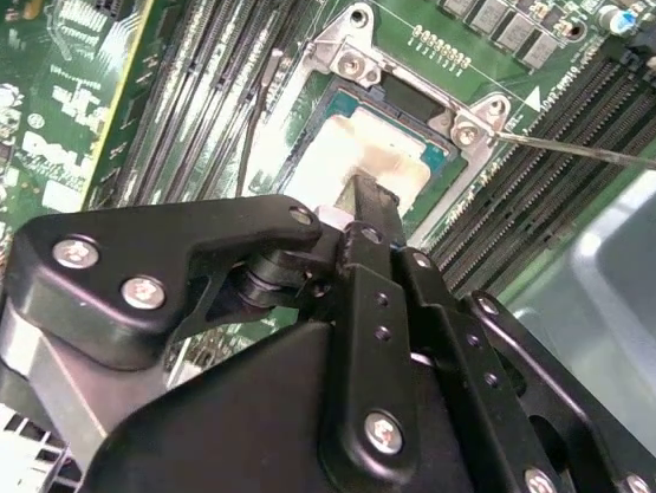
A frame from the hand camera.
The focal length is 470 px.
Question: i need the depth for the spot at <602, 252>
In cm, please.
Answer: 17.8

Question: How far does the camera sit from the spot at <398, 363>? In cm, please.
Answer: 8.0

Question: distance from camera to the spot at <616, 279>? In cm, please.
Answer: 16.7

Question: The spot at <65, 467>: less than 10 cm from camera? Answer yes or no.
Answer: no

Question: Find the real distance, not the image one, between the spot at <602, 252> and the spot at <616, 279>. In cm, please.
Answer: 1.5

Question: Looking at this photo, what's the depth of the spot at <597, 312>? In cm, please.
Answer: 16.7

